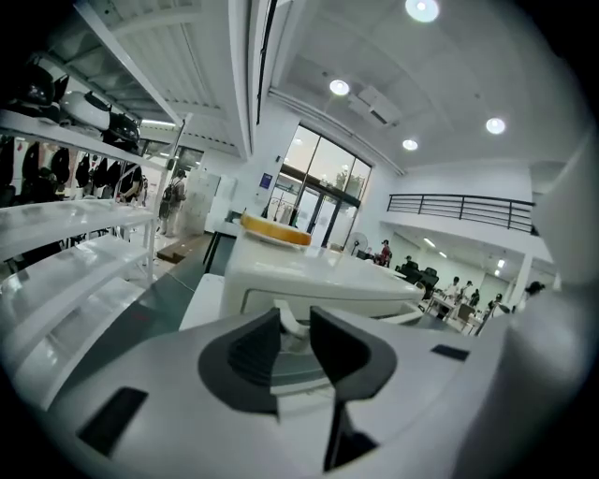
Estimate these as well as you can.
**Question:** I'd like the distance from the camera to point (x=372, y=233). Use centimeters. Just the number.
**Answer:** 551.6

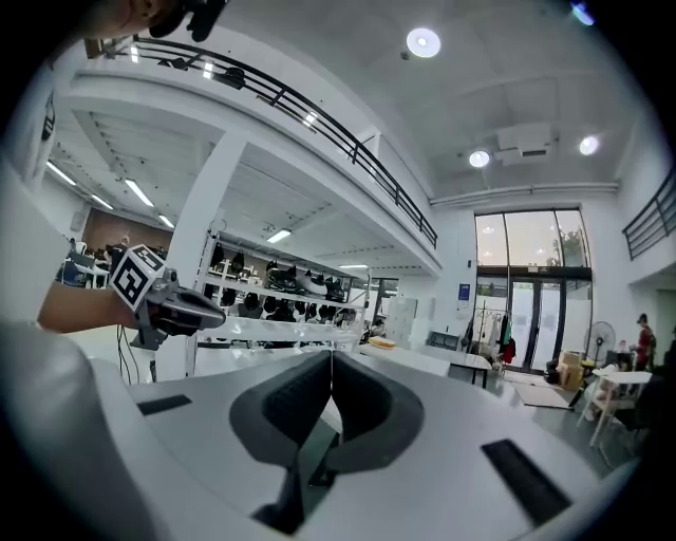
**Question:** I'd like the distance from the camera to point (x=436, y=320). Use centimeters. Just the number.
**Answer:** 390.0

